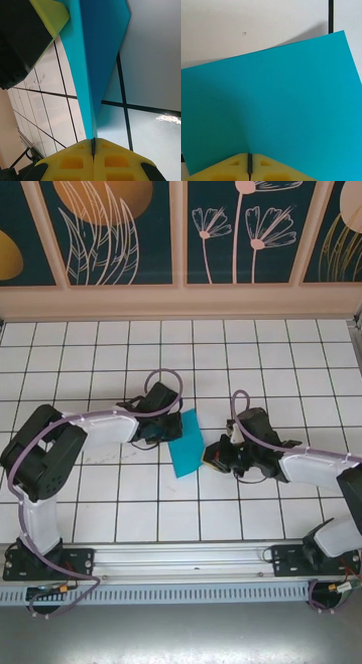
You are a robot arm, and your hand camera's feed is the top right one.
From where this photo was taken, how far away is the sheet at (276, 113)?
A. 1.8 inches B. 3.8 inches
B
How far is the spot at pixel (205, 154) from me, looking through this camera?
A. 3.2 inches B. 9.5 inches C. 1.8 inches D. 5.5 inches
A
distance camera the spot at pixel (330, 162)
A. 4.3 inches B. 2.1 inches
A
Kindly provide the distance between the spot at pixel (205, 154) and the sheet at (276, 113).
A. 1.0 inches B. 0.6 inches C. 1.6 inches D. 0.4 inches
C
